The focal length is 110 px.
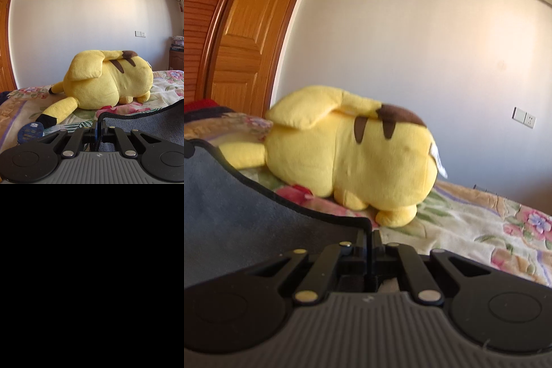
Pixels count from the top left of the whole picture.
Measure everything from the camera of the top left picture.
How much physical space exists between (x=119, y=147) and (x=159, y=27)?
1838 mm

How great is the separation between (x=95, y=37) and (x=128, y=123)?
4.307 ft

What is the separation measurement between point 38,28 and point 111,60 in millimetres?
1309

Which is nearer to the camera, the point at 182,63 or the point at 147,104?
the point at 147,104

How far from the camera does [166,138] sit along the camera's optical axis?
0.15 m

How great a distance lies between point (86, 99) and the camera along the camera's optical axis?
14.11 inches

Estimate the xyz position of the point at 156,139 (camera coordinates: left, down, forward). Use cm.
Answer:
(-5.2, 3.8, 6.7)

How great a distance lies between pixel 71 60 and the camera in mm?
1345

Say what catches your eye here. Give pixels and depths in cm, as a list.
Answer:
- floral bedspread (174, 85): 53.4 cm
- round blue tin (30, 132): 18.5 cm
- grey towel (162, 127): 17.1 cm
- big yellow plush toy (106, 79): 37.0 cm

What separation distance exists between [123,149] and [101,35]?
4.635 ft

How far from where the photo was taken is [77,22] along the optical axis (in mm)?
1144

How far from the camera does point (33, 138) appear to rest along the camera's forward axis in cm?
17.1

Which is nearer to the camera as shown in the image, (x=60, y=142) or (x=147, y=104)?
(x=60, y=142)

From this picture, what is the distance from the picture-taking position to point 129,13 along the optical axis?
3.640 feet

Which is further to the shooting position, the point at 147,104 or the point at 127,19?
the point at 127,19

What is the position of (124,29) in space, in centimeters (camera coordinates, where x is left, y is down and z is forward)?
(-42.4, -86.2, 120.7)

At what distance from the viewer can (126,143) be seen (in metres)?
0.07

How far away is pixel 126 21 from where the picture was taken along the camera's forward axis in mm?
1163
